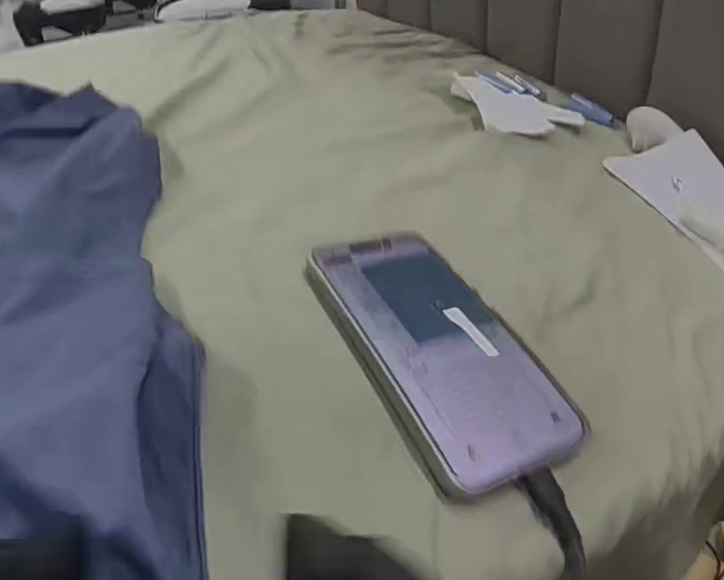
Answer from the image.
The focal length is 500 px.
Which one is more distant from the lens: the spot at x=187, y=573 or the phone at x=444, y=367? the phone at x=444, y=367
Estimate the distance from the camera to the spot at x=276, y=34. The depth is 78.9 centimeters.
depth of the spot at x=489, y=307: It's 25.1 centimeters away.
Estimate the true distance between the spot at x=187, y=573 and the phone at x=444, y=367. Just about 13.3 centimeters.
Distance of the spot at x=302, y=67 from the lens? Somewhere near 60.1 centimeters.
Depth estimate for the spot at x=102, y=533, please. It's roughly 11.9 centimeters from the lens.
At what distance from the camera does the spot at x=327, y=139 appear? The spot at x=327, y=139 sits about 40.7 centimeters away.
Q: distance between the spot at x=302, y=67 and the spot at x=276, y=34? I'd say 25.1 centimeters.
